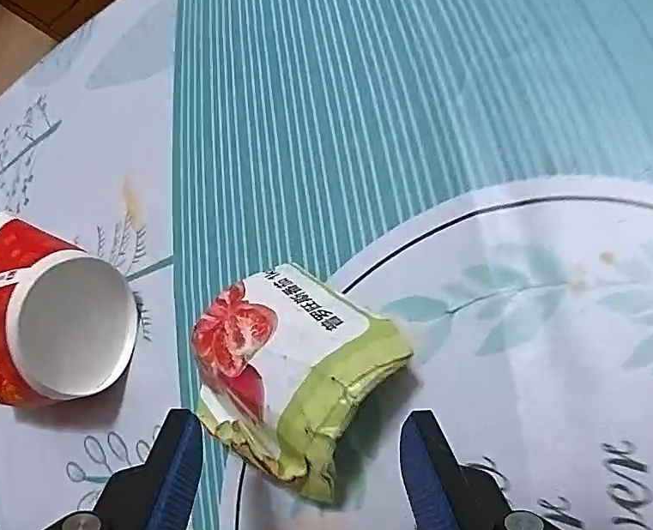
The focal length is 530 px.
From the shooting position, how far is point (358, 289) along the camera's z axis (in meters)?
0.155

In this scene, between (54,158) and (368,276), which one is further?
(54,158)

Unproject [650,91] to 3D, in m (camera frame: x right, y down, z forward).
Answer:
(0.097, -0.053, 0.131)

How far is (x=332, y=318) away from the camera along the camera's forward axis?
12.9 centimetres

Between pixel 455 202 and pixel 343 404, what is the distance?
6.8 cm

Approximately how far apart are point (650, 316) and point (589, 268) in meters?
0.021

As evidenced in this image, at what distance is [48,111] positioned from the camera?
0.903ft

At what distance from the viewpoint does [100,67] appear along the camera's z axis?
0.855ft

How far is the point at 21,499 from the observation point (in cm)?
19.9

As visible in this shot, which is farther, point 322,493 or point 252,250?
point 252,250

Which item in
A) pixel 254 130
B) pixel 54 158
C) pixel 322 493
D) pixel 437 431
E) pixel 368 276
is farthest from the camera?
pixel 54 158

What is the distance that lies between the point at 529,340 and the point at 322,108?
0.105 meters

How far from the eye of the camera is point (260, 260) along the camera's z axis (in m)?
0.174

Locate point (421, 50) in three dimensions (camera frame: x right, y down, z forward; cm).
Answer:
(3.3, -7.4, 16.9)

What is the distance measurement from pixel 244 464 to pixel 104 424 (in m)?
0.068

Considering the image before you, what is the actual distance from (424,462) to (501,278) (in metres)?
0.061

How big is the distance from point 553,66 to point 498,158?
0.037 m

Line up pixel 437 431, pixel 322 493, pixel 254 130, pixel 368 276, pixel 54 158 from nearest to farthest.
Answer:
pixel 437 431 < pixel 322 493 < pixel 368 276 < pixel 254 130 < pixel 54 158

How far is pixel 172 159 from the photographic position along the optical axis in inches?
8.19

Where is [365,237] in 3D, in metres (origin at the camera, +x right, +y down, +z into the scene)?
(0.012, -0.008, 0.159)

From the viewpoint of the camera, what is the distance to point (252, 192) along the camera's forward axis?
0.602 feet

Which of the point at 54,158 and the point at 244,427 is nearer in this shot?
the point at 244,427

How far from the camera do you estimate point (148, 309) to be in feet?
0.627
